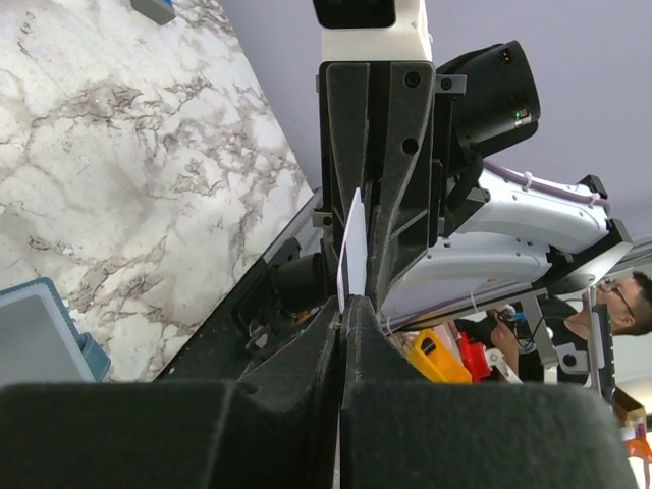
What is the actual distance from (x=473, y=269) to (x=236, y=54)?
46.3 cm

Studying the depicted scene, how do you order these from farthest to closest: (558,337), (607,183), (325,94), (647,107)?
(558,337), (607,183), (647,107), (325,94)

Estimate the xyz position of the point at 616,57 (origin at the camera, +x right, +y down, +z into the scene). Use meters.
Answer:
(0.422, -0.272, 0.602)

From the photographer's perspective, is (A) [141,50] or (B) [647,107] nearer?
(A) [141,50]

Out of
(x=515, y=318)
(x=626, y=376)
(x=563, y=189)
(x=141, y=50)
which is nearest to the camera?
(x=563, y=189)

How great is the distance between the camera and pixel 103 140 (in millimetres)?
378

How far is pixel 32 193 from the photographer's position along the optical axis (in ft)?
1.00

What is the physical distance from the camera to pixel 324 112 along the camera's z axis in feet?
0.75

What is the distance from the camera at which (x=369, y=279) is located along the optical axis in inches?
7.31

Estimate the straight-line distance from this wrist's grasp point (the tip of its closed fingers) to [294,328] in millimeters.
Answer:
401

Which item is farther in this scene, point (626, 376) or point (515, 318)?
point (626, 376)

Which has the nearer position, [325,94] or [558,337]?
[325,94]

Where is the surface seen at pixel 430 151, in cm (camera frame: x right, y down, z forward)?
(5.5, -4.8, 22.6)

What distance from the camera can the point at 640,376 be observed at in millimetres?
2541

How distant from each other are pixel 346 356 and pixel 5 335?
0.23 metres

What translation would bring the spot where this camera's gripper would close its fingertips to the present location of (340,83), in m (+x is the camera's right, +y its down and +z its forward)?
(0.001, -0.100, 0.070)

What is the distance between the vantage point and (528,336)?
56.52 inches

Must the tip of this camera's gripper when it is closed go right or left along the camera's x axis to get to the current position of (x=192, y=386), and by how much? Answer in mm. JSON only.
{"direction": "left", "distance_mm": 17}

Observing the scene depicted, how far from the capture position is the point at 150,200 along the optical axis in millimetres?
403

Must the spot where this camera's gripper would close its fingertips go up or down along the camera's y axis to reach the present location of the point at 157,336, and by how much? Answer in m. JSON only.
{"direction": "down", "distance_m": 0.052}

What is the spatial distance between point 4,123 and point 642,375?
3.24 meters

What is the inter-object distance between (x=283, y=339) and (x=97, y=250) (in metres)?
0.23

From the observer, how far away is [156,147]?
0.43 metres

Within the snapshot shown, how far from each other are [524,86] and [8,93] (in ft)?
1.12

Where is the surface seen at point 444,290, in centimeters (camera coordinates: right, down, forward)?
(22.6, 8.8, 81.9)

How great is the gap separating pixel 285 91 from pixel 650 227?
2.152ft

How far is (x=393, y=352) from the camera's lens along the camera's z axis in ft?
0.30
